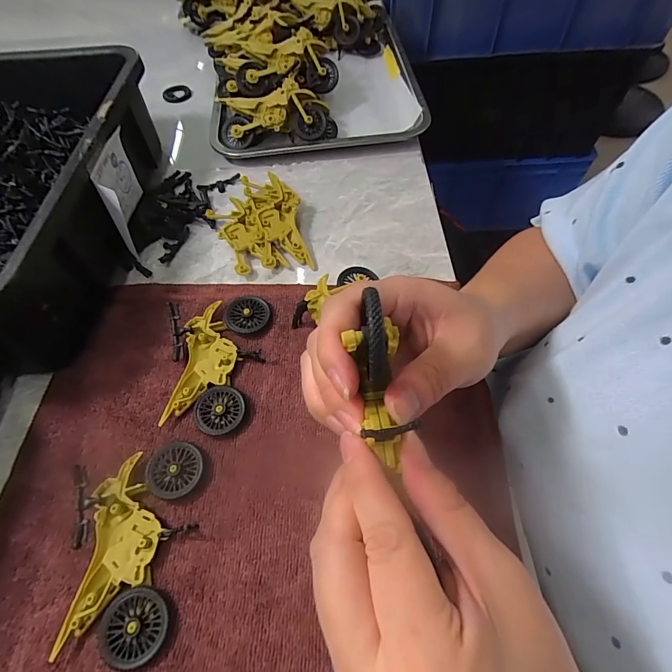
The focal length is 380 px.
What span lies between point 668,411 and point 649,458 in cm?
2.4

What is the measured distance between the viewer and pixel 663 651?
164 millimetres

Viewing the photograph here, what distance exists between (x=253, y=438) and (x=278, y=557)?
0.253ft

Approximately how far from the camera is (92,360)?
12.39 inches

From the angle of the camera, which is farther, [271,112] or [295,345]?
[271,112]

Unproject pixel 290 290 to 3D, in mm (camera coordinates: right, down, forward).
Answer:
(-41, -41, 345)

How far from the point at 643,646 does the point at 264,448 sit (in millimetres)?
220

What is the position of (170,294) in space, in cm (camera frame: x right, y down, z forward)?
(-14.8, -3.7, 34.4)

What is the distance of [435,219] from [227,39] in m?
0.38

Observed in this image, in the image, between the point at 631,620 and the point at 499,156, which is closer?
the point at 631,620

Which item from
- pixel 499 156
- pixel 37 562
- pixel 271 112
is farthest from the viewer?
pixel 499 156

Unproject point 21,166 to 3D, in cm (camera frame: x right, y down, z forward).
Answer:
(-34.9, -18.8, 42.6)

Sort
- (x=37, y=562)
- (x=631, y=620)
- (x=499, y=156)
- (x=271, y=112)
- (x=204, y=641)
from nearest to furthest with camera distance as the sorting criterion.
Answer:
(x=631, y=620)
(x=204, y=641)
(x=37, y=562)
(x=271, y=112)
(x=499, y=156)

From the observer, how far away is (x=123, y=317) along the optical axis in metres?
0.33

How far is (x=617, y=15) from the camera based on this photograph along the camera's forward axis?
692 mm

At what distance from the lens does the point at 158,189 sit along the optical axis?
1.405 feet

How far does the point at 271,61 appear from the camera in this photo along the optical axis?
17.76 inches

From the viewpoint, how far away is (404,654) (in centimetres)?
10.4

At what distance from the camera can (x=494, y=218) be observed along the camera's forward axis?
1109 millimetres

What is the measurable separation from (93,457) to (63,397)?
2.42 inches

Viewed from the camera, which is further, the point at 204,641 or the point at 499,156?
the point at 499,156

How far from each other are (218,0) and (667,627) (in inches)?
33.66

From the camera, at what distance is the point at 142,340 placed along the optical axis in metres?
0.32
